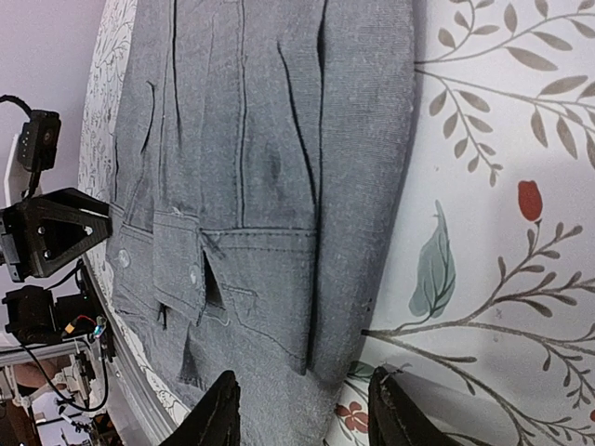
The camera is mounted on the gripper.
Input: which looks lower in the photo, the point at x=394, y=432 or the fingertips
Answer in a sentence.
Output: The point at x=394, y=432 is lower in the photo.
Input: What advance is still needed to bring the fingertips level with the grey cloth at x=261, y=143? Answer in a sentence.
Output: For the fingertips to be even with the grey cloth, the arm must advance 1.9 inches.
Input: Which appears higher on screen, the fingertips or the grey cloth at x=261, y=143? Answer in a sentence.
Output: In the image, the grey cloth at x=261, y=143 appears higher than the fingertips.
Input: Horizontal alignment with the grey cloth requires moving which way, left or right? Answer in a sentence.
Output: To reach the grey cloth, the hand has to go left.
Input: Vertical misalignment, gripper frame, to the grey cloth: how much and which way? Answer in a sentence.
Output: To bring the jaws onto the grey cloth vertically in the wrist view, the gripper should travel 2.6 inches up.
